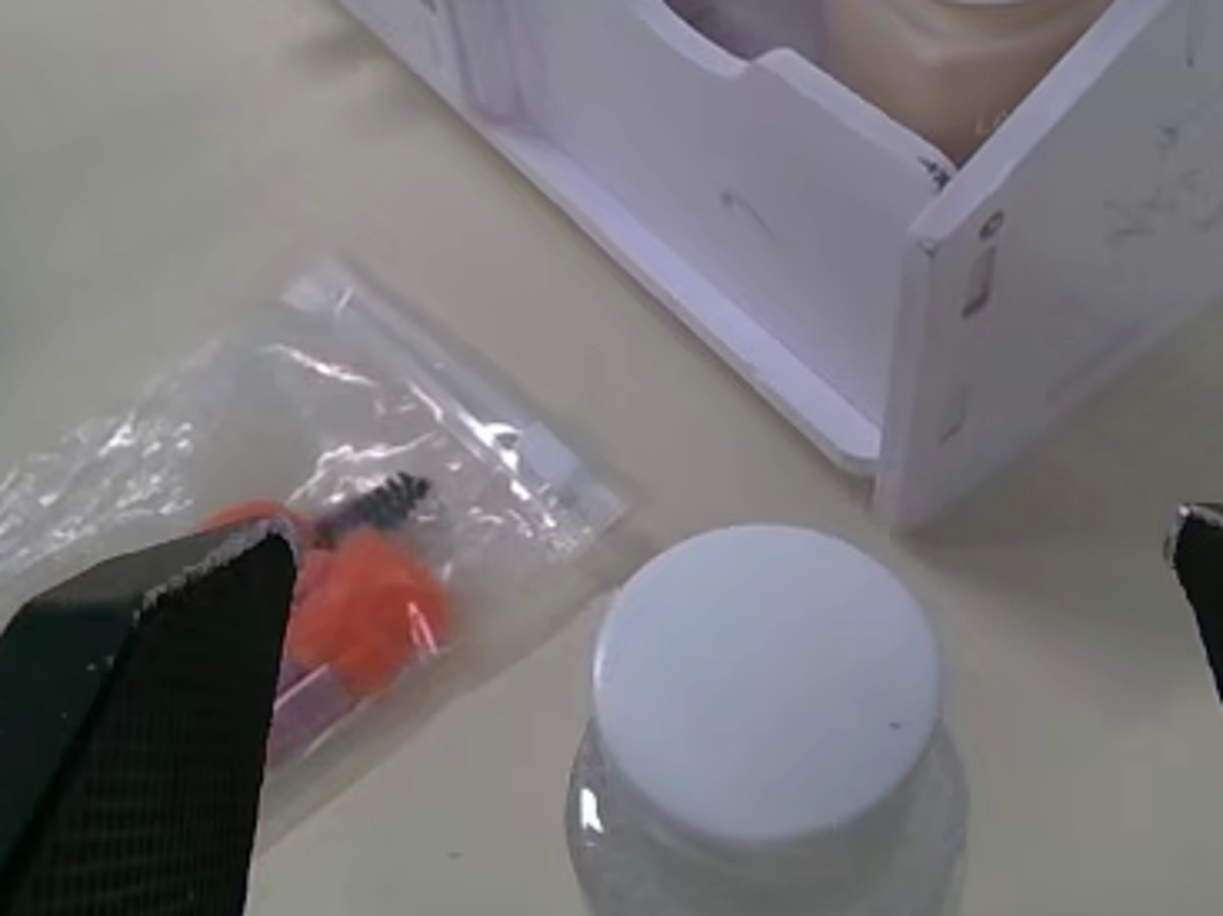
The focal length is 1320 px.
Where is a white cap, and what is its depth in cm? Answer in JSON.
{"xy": [771, 677], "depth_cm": 8.6}
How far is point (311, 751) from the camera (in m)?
0.19
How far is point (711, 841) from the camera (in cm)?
8.2
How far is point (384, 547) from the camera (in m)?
0.20
